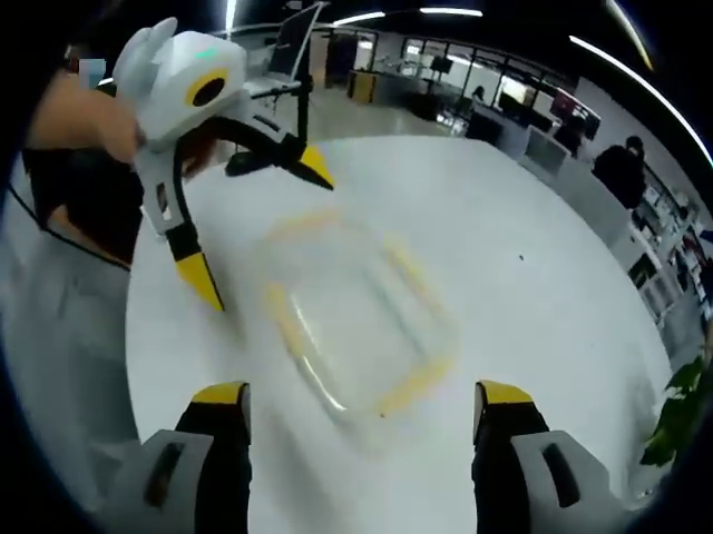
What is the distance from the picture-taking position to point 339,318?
0.239m

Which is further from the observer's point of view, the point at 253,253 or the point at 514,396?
the point at 253,253

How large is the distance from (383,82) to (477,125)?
196.6 cm

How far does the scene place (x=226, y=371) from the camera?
0.609ft

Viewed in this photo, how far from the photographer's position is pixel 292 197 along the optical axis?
0.361m

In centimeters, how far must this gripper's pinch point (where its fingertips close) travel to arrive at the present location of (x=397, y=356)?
9.9

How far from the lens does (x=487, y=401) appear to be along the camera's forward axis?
0.078m

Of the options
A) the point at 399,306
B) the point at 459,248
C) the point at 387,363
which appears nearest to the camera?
the point at 387,363

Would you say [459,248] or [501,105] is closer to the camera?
[459,248]

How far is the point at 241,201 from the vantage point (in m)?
0.343

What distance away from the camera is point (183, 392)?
6.35 inches

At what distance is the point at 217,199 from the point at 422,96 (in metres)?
4.886

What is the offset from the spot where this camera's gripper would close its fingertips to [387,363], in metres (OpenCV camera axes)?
(0.015, 0.031, 0.087)

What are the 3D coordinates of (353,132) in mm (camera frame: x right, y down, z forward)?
(-73, -1723, 2521)

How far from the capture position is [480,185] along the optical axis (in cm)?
49.0

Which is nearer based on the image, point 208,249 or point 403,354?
point 403,354

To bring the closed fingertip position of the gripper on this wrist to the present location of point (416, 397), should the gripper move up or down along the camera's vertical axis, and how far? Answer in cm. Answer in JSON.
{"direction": "down", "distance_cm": 6.1}

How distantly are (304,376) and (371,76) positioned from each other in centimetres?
496.7

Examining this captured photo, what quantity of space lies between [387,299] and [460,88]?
5024mm

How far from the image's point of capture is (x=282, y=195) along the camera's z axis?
1.187 feet

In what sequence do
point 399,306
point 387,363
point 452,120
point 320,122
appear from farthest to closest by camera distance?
1. point 452,120
2. point 320,122
3. point 399,306
4. point 387,363

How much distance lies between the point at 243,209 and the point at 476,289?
1.185ft

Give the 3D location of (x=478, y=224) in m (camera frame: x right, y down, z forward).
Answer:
(0.213, -0.089, 0.379)

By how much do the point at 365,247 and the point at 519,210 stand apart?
0.414m

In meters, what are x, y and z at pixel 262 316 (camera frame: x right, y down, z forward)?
(-0.101, 0.045, 0.227)

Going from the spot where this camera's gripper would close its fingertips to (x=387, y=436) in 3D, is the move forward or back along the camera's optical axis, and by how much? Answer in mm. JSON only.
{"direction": "forward", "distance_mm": 42}

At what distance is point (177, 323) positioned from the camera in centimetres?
20.4
